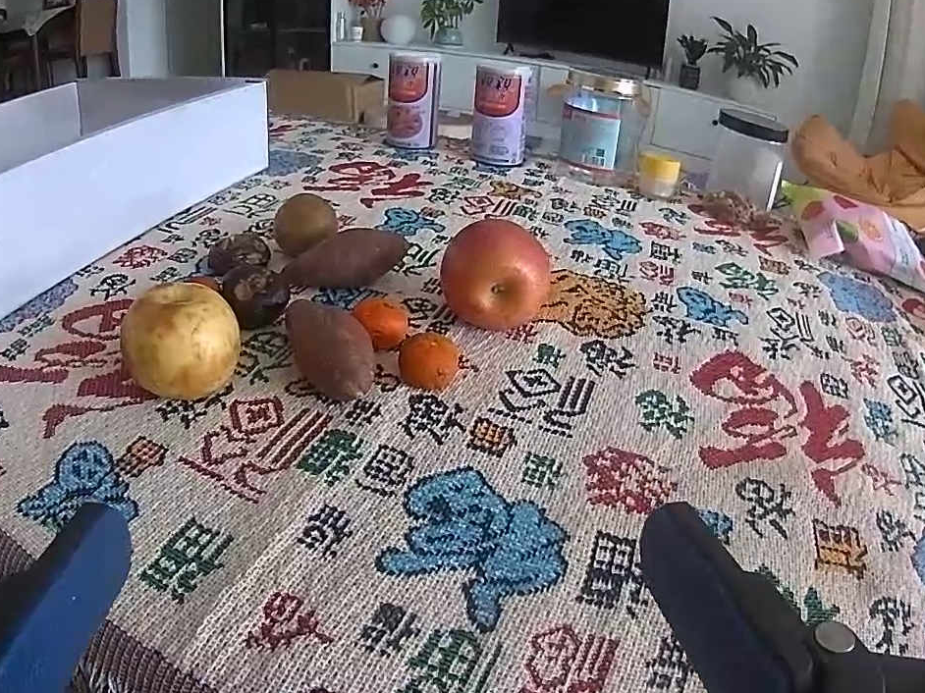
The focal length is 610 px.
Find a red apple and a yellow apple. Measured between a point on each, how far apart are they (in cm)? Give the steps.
Red apple: at (496, 274), depth ≈ 34.1 cm
Yellow apple: at (179, 338), depth ≈ 27.9 cm
Difference across the image ≈ 16.6 cm
Depth difference = 34.1 − 27.9 = 6.2 cm
Total distance = √(difference across the image² + depth difference²) = √(16.6² + 6.2²) = 17.7 cm
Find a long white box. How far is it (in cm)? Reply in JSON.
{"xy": [20, 257], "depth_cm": 36.9}
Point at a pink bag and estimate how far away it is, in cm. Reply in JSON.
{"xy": [864, 238], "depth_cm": 47.7}
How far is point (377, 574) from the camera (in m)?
0.219
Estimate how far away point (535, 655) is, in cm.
18.8
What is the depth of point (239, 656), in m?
0.186
